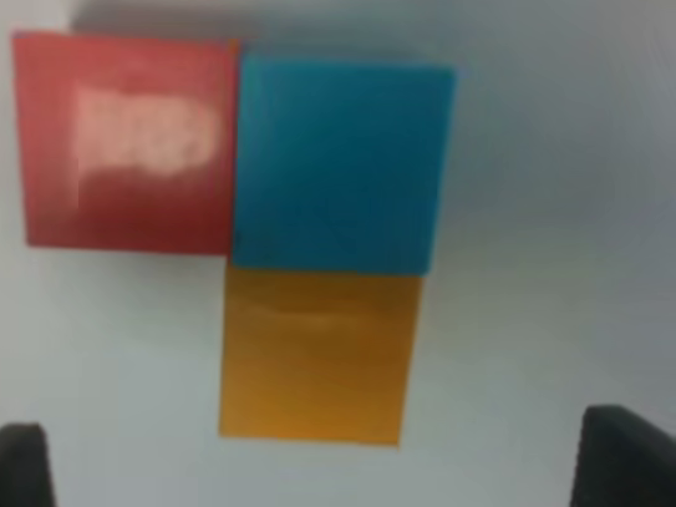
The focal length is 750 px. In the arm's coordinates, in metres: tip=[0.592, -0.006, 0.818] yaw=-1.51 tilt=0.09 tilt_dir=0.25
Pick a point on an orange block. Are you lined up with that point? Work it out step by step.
Orange block: at (314, 351)
Where the gripper would land: (299, 355)
Gap right in the image ≈ 0.002 m
Gap up in the image ≈ 0.001 m
Image right, in the arm's axes = (cos(yaw), sin(yaw)) = (cos(-1.51), sin(-1.51)) = (0.061, -0.998)
Image up, in the arm's axes = (-sin(yaw), cos(yaw)) = (0.998, 0.061)
Move = gap right × image right + gap up × image up = 0.002 × (0.061, -0.998) + 0.001 × (0.998, 0.061) = (0.001, -0.002) m
New position = tip + move = (0.592, -0.006) + (0.001, -0.002) = (0.593, -0.008) m
Distance to move = √(0.001² + (-0.002)²) = 0.002 m
Lined up (within 0.02 m)? 0.002 < 0.02, so yes
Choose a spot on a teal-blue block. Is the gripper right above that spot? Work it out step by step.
Teal-blue block: at (339, 165)
Where the gripper would land: (299, 355)
Gap right in the image ≈ 0.006 m
Gap up in the image ≈ 0.041 m
Image right, in the arm's axes = (cos(yaw), sin(yaw)) = (cos(-1.51), sin(-1.51)) = (0.061, -0.998)
Image up, in the arm's axes = (-sin(yaw), cos(yaw)) = (0.998, 0.061)
Move = gap right × image right + gap up × image up = 0.006 × (0.061, -0.998) + 0.041 × (0.998, 0.061) = (0.041, -0.003) m
New position = tip + move = (0.592, -0.006) + (0.041, -0.003) = (0.633, -0.009) m
Distance to move = √(0.041² + (-0.003)²) = 0.041 m
Lined up (within 0.02 m)? 0.041 ≥ 0.02, so no
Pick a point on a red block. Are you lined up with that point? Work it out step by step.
Red block: at (130, 140)
Where the gripper would land: (299, 355)
Gap right in the image ≈ -0.032 m
Gap up in the image ≈ 0.045 m
Image right, in the arm's axes = (cos(yaw), sin(yaw)) = (cos(-1.51), sin(-1.51)) = (0.061, -0.998)
Image up, in the arm's axes = (-sin(yaw), cos(yaw)) = (0.998, 0.061)
Move = gap right × image right + gap up × image up = -0.032 × (0.061, -0.998) + 0.045 × (0.998, 0.061) = (0.043, 0.035) m
New position = tip + move = (0.592, -0.006) + (0.043, 0.035) = (0.635, 0.029) m
Distance to move = √(0.043² + 0.035²) = 0.055 m
Lined up (within 0.02 m)? 0.055 ≥ 0.02, so no
